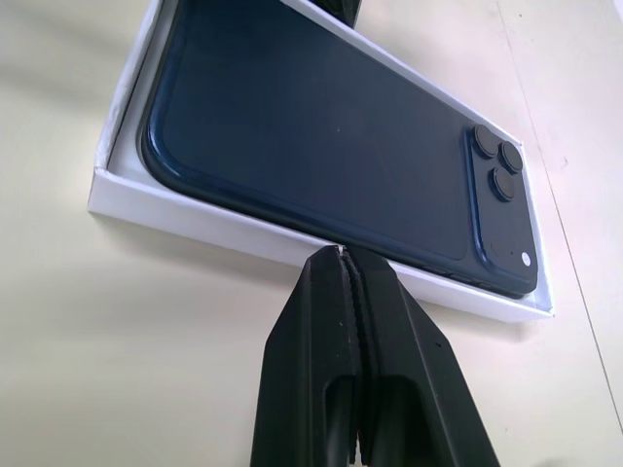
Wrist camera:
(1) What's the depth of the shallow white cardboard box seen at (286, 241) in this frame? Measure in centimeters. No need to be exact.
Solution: 10
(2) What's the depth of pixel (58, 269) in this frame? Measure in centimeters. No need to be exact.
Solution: 9
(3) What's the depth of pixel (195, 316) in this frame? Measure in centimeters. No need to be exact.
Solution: 10
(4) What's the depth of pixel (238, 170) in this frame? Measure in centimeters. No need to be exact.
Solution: 10
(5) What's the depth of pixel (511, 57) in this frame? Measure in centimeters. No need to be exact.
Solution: 27
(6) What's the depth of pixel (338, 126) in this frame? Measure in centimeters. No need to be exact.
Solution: 13
